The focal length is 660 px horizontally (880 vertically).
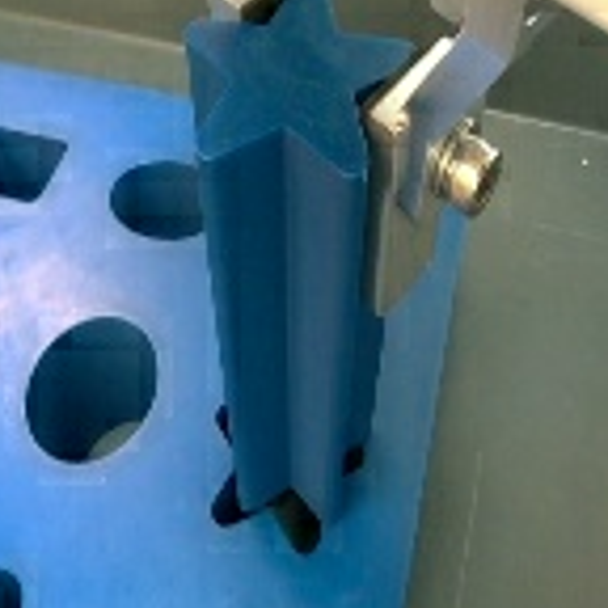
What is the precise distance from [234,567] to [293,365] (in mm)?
57

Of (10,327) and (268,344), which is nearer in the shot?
(268,344)

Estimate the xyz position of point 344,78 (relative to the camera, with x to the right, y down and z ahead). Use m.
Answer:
(0.007, -0.030, 0.119)

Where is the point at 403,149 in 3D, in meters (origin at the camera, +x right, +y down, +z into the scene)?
(0.017, -0.019, 0.112)

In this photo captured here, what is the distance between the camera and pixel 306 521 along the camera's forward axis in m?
0.186

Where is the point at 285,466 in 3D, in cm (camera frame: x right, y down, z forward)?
(-0.5, 3.2, 17.2)

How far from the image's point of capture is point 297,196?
0.394 feet

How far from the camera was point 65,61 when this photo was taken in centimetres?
38.7

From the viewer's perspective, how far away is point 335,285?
12.4 centimetres

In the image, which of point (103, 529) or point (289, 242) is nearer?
point (289, 242)

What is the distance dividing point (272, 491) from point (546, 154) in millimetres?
220

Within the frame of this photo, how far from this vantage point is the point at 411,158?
0.113 meters

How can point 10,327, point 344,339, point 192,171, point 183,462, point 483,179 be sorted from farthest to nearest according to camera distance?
point 192,171 → point 10,327 → point 183,462 → point 344,339 → point 483,179

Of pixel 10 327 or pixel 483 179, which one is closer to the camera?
pixel 483 179

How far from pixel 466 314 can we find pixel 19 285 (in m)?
0.178

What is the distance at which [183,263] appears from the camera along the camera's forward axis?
0.235 m

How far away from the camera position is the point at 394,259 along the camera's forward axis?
0.127m

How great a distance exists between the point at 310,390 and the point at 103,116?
17.1 centimetres

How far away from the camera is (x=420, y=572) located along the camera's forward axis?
0.228 m

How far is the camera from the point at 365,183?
11.0 centimetres

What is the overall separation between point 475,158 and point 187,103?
19.0 centimetres

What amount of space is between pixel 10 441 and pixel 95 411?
47 millimetres

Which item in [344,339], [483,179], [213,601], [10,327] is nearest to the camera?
[483,179]
